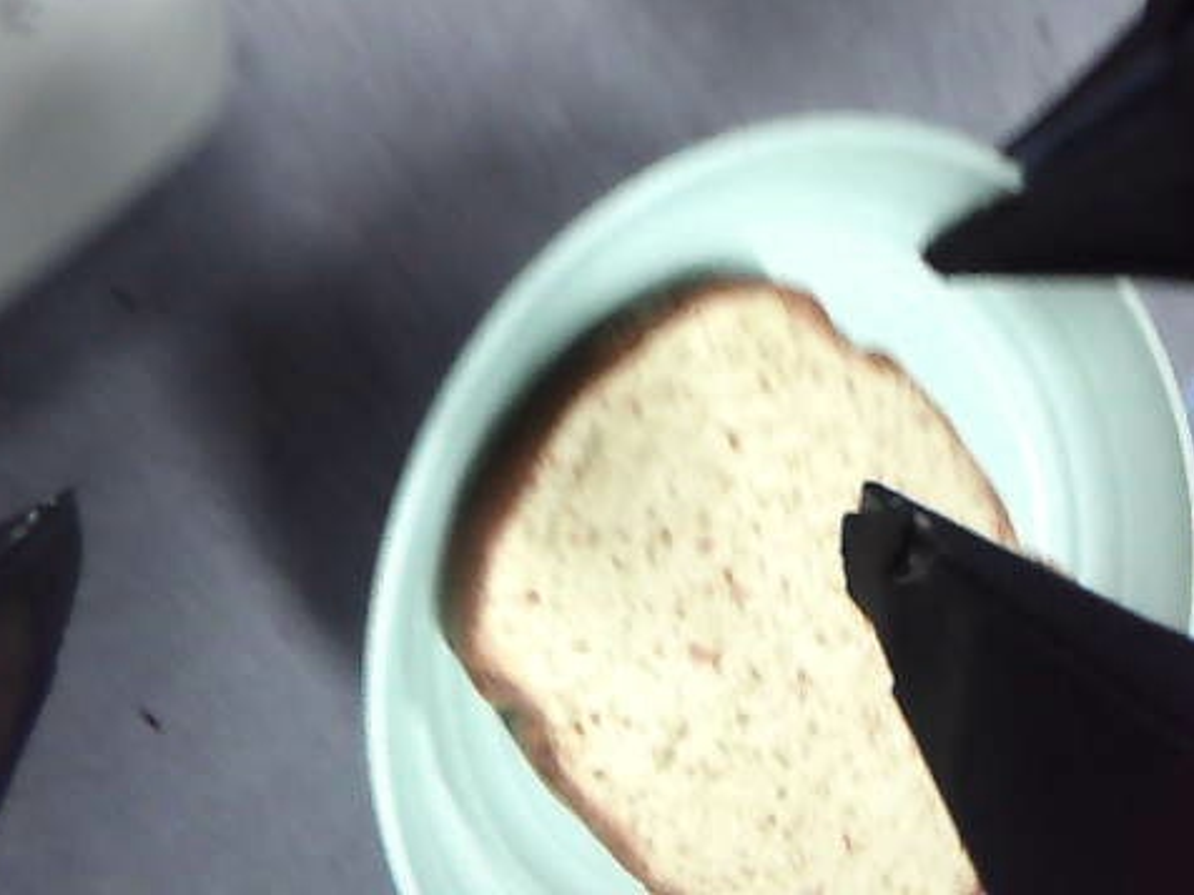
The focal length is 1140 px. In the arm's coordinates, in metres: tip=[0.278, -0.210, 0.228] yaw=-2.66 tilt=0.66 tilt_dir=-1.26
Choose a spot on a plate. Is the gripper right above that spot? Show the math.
Plate: pixel (826, 194)
Going straight down, the gripper lands at: (424, 557)
Offset right in the picture ~ 0.073 m
Offset up in the picture ~ 0.066 m
Picture right, in the arm's axes = (cos(yaw), sin(yaw)) = (cos(-2.66), sin(-2.66)) = (-0.886, -0.463)
Picture up, in the arm's axes = (-sin(yaw), cos(yaw)) = (0.463, -0.886)
Move = offset right * picture right + offset up * picture up = 0.073 * (-0.886, -0.463) + 0.066 * (0.463, -0.886) = (-0.034, -0.092) m
Goal = tip + move = (0.278, -0.210) + (-0.034, -0.092) = (0.244, -0.302) m
Length of the move = sqrt((-0.034)**2 + (-0.092)**2) = 0.098 m
Lined up (within 0.02 m)? 0.098 >= 0.02, so no
